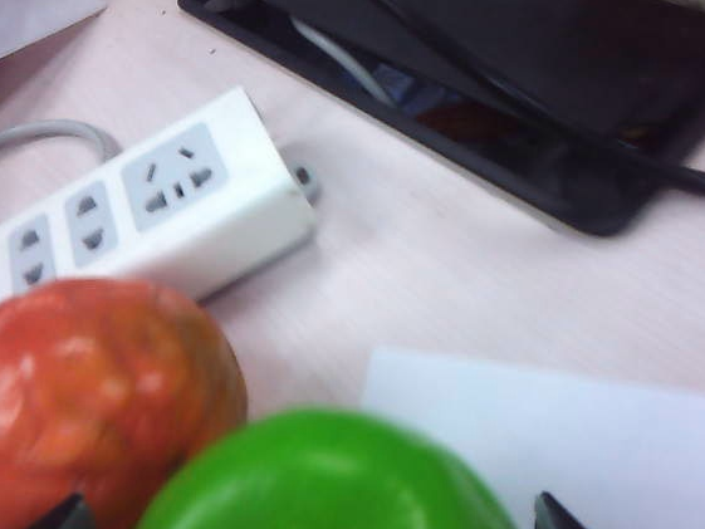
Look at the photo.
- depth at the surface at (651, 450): 5.5 inches
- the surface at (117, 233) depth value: 7.3 inches
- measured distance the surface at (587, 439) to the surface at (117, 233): 6.0 inches
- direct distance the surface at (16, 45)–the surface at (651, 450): 13.2 inches
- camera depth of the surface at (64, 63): 12.6 inches
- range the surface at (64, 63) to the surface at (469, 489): 12.7 inches
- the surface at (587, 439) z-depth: 5.7 inches
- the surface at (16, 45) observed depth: 11.9 inches
